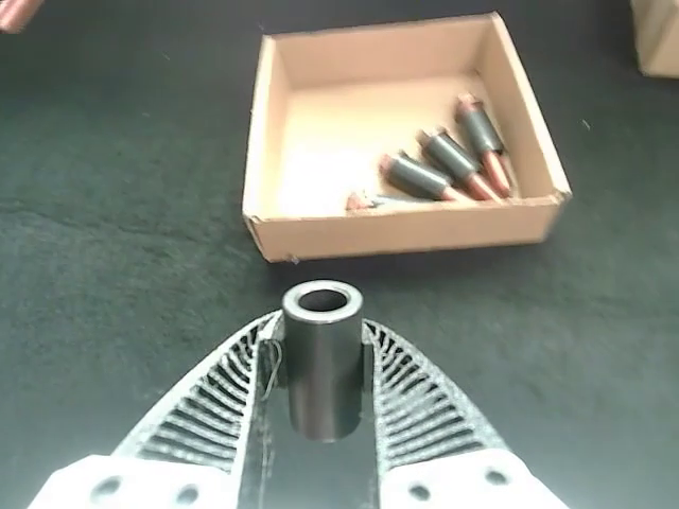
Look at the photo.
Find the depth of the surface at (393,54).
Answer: 34.5 cm.
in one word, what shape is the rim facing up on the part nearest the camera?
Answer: round
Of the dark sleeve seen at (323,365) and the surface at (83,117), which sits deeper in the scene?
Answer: The surface at (83,117).
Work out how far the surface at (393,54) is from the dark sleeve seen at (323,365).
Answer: 28.7 cm.
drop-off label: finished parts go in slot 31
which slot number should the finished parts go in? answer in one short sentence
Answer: the finished parts should go in slot 31.
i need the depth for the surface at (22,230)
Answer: 33.4 cm.
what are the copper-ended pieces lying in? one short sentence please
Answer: the copper-ended pieces are lying in an open cardboard box.
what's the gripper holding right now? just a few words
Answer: a dark grey metal tube
